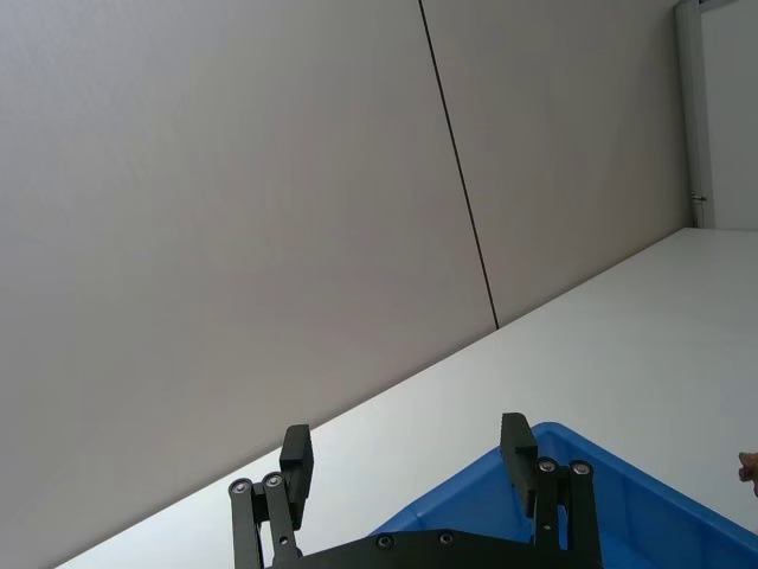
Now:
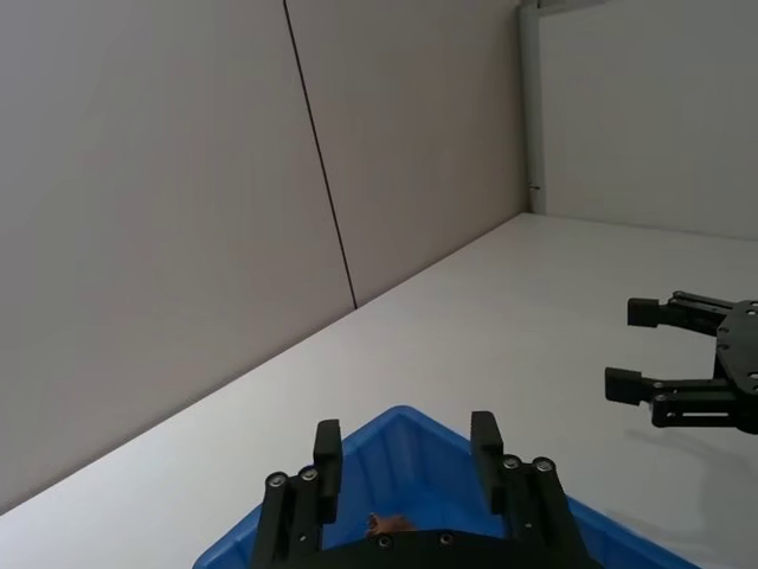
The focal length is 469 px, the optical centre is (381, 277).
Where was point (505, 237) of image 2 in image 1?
[664, 254]
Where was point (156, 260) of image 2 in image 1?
[317, 278]
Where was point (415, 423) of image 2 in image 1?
[564, 441]
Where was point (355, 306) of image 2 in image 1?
[497, 325]
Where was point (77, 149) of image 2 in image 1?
[258, 185]
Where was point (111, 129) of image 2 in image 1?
[284, 166]
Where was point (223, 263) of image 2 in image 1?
[373, 282]
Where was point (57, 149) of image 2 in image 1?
[244, 186]
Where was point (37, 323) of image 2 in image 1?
[225, 330]
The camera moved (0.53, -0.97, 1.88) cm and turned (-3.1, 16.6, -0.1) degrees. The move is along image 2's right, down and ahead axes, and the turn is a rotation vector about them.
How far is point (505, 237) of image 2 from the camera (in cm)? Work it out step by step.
Same point in image 1: (664, 254)
Lens distortion: small
Corrected for the turn = (664, 254) rotated by (3.1, -16.6, 0.1) degrees = (503, 233)
Parallax in y = 233 − 237 = -4 px, too small to triangulate
Depth ≈ 79.7 cm
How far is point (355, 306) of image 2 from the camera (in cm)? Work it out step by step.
Same point in image 1: (497, 325)
Lens distortion: small
Corrected for the turn = (497, 325) rotated by (3.1, -16.6, 0.1) degrees = (359, 298)
Parallax in y = 298 − 306 = -8 px, too small to triangulate
Depth ≈ 66.7 cm
